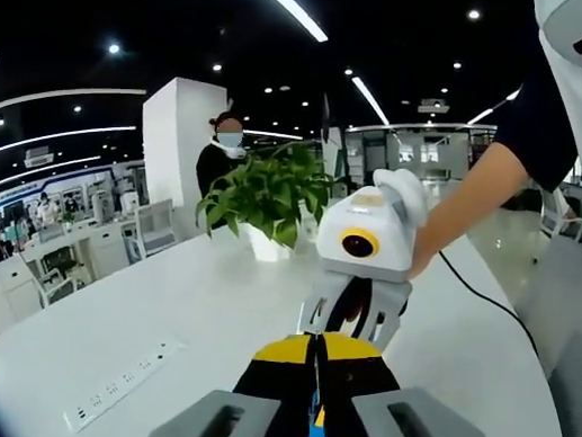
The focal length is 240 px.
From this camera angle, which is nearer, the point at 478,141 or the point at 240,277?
the point at 240,277

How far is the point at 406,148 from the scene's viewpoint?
5092 mm

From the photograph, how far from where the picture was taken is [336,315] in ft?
0.579

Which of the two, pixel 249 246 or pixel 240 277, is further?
pixel 249 246

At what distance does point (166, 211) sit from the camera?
7.604 feet

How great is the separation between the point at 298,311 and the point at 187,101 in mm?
3371

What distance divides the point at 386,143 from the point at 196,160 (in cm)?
423.4

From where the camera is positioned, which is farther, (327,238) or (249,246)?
(249,246)

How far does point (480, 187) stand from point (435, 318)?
24.4 cm

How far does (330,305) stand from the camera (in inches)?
7.15

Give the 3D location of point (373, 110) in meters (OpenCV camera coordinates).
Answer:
(1.870, -2.551, 4.939)

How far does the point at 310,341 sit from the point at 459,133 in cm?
627.2

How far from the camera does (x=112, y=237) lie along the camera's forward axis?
1.926 m

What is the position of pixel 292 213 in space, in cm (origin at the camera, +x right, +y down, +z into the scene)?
(0.3, -1.3, 61.6)

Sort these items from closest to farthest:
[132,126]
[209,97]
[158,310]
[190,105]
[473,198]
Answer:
[473,198]
[158,310]
[190,105]
[209,97]
[132,126]

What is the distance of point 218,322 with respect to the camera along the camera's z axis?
1.373 ft

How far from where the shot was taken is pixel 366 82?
12.517 ft

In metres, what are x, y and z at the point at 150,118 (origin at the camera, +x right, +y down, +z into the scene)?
(-2.227, -1.552, 3.006)

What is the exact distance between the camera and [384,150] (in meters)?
5.126

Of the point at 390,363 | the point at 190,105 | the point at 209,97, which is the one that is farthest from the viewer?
the point at 209,97

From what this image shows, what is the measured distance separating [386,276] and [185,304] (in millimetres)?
483

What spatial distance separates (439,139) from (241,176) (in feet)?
18.737

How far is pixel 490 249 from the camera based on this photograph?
2.207m
